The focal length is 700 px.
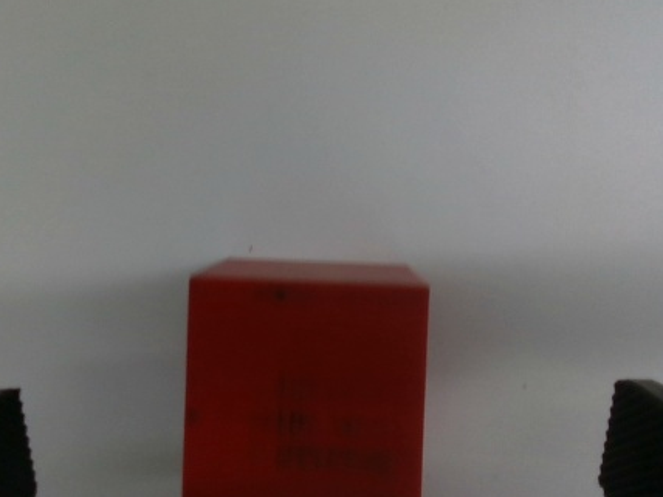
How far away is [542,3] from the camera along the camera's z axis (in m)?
0.193

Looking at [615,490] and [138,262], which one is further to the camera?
[138,262]

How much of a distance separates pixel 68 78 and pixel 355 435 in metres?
0.129

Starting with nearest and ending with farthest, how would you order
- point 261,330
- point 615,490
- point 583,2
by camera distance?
point 615,490, point 261,330, point 583,2

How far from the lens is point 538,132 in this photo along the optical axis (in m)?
0.195

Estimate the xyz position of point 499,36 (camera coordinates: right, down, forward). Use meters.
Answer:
(0.045, -0.058, 0.194)

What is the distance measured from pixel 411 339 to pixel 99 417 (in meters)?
0.103

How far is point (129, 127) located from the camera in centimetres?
19.9

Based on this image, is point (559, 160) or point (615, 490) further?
point (559, 160)

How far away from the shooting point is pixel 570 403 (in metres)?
0.199

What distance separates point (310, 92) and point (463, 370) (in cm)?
8.9

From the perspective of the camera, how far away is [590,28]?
193mm

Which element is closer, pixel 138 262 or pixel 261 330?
pixel 261 330

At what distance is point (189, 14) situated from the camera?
196 millimetres

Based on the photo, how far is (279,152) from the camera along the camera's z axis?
19.8 cm

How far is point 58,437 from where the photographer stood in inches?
8.06

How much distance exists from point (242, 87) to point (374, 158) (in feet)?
0.138

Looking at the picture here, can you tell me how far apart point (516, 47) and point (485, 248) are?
0.055 m

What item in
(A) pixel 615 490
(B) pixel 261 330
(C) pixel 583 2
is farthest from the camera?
(C) pixel 583 2

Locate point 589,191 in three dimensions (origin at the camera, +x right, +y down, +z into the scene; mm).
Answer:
(70, -16, 195)

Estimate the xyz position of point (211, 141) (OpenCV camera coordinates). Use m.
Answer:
(-0.034, -0.030, 0.198)

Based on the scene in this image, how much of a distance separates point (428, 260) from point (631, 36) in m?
0.080

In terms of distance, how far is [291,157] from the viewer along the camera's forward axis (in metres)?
0.198
